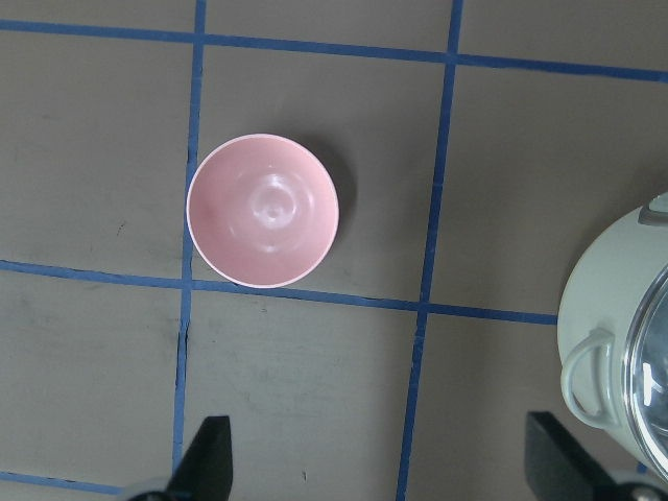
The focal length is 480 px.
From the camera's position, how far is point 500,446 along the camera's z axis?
0.492m

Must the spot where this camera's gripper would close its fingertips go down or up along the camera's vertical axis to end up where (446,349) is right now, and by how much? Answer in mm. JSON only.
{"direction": "down", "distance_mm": 41}

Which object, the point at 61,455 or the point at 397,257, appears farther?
the point at 61,455

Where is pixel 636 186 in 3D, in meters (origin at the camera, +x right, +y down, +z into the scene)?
(0.280, -0.060, 0.453)

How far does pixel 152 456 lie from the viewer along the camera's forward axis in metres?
0.516

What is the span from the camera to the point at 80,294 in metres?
0.498

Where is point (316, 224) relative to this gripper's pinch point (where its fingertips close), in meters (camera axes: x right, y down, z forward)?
(-0.032, -0.081, 0.289)

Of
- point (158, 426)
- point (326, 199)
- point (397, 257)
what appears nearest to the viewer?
point (326, 199)

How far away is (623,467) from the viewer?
0.488 metres

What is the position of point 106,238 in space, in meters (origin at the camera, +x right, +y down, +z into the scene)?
(-0.234, -0.011, 0.488)

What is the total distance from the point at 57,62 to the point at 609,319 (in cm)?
54.4

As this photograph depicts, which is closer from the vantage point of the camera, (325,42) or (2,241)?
(325,42)

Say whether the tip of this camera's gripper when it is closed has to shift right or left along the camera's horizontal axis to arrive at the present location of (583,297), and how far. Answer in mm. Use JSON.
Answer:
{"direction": "right", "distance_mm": 195}

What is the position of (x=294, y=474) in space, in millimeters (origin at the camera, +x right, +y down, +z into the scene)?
(-46, 237, 509)

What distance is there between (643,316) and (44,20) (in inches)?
22.89

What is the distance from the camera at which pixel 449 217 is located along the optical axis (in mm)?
467

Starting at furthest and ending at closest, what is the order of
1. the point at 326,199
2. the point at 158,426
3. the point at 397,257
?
1. the point at 158,426
2. the point at 397,257
3. the point at 326,199

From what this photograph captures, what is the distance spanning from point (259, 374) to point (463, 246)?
0.244 metres

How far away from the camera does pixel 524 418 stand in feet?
1.599

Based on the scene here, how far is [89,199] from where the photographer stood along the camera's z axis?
0.484 m

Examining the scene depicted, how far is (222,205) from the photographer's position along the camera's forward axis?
18.04 inches

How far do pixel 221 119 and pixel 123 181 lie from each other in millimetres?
117

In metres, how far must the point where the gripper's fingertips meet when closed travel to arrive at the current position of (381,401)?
0.348

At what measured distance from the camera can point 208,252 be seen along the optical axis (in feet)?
1.419

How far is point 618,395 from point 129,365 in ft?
1.473

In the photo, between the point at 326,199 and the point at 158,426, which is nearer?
the point at 326,199

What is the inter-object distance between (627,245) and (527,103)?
0.516 ft
